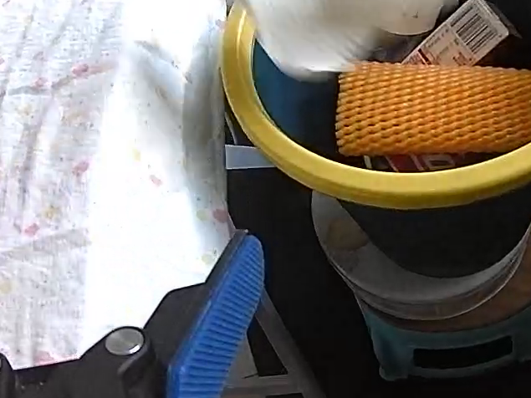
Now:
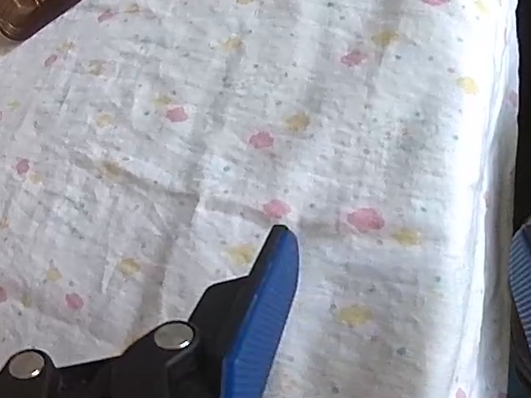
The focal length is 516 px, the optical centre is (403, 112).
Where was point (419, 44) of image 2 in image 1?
out of view
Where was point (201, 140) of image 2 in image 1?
[12, 65]
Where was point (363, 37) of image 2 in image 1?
out of view
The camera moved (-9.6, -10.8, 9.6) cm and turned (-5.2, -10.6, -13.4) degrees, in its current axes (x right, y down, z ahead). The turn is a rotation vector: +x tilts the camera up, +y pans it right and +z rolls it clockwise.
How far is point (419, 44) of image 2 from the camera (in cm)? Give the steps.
In image 1: out of view, so can't triangulate
Depth ≈ 17.6 cm
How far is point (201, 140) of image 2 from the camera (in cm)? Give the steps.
In image 1: (12, 65)
Lens distortion: too large to triangulate
Depth ≈ 17.4 cm
